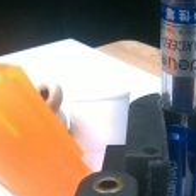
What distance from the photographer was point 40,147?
0.085 metres

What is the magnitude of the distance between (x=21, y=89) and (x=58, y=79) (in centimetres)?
32.2

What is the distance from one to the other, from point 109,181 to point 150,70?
0.396m

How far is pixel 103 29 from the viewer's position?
4.306 ft

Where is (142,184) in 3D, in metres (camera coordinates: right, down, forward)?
(0.009, 0.017, 0.070)

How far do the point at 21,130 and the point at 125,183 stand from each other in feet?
0.090

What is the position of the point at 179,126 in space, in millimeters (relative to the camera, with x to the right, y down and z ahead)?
(19, 7, 85)

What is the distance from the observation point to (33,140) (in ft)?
0.273

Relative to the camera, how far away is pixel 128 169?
0.071 metres

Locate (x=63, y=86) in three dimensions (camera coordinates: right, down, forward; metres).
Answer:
(-0.033, -0.012, 0.386)

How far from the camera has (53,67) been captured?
17.19 inches

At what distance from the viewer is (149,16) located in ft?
4.369

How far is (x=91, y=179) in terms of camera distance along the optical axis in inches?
2.65

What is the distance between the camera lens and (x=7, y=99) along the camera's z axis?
78 mm

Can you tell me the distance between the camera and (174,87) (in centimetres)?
8.2

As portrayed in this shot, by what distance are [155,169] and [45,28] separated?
1.172 meters
